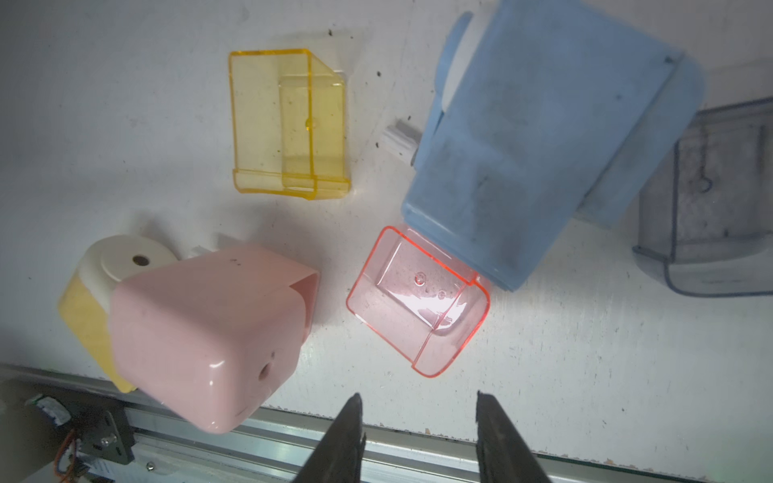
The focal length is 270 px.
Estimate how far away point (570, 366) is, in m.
0.15
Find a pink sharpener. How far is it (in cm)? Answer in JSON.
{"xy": [209, 334], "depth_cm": 11.4}
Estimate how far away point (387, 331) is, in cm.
17.4
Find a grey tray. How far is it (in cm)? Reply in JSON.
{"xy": [711, 200], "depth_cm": 11.6}
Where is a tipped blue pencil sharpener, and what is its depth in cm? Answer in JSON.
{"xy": [544, 146], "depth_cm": 8.3}
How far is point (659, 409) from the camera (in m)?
0.14
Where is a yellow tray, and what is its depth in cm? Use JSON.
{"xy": [288, 121], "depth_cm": 15.5}
